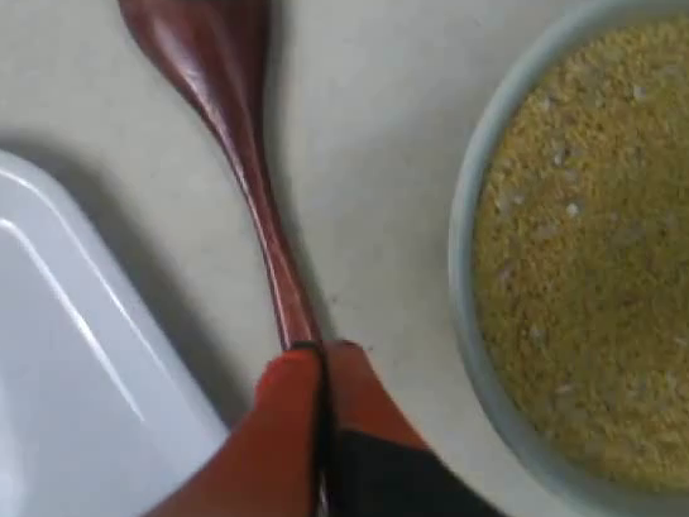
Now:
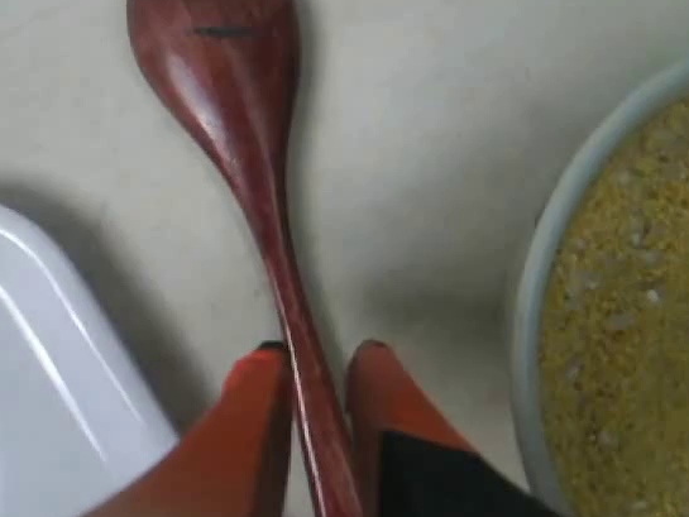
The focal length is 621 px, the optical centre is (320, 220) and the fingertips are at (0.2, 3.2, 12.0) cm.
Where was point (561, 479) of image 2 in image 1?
[497, 367]
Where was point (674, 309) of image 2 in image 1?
[592, 220]
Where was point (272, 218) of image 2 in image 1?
[251, 161]
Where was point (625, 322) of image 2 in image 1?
[549, 233]
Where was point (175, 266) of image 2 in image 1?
[169, 208]
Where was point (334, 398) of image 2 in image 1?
[312, 320]
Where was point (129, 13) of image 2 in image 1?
out of view
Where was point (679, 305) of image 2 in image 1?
[597, 217]
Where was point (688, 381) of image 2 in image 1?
[610, 286]
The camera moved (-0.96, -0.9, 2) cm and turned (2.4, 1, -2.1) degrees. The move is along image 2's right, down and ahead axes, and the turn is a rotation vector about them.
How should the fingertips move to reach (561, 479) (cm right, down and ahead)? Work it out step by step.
Match in image 1: (497, 367)
Lens distortion: small
Corrected for the turn = (497, 367) rotated by (-2.4, -1, 2.1) degrees = (481, 400)
Shift in x = 481 - 561 = -80 px
Pixels from centre = 481 - 320 = 161 px
Depth = (focal length * move right - pixels from centre * move ahead) / shift = (621 * (-0.96) - 161 * 2) / (-80) = (-596.16 - 322) / (-80) = -918.16 / (-80) = 11.5 cm
Right of the camera = (x - centre x) * depth / focal length = (561 - 320) * 11.5 / 621 = 4.5 cm
Down from the camera = (y - centre y) * depth / focal length = (479 - 220) * 11.5 / 621 = 4.8 cm
From the fingertips = (right, down, depth) - fingertips = (4.5, 4.8, 11.5) - (0.2, 3.2, 12.0) = (4.3, 1.6, -0.5) cm
Is that point where the fingertips would close? maybe
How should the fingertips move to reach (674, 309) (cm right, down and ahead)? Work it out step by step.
Match in image 1: (592, 220)
Lens distortion: small
Corrected for the turn = (592, 220) rotated by (-2.4, -1, 2.1) degrees = (579, 256)
Shift in x = 579 - 674 = -95 px
Pixels from centre = 579 - 320 = 259 px
Depth = (focal length * move right - pixels from centre * move ahead) / shift = (621 * (-0.96) - 259 * 2) / (-95) = (-596.16 - 518) / (-95) = -1114.16 / (-95) = 11.7 cm
Right of the camera = (x - centre x) * depth / focal length = (674 - 320) * 11.7 / 621 = 6.7 cm
Down from the camera = (y - centre y) * depth / focal length = (309 - 220) * 11.7 / 621 = 1.7 cm
From the fingertips = (right, down, depth) - fingertips = (6.7, 1.7, 11.7) - (0.2, 3.2, 12.0) = (6.5, -1.5, -0.3) cm
Is that point where the fingertips would close? no
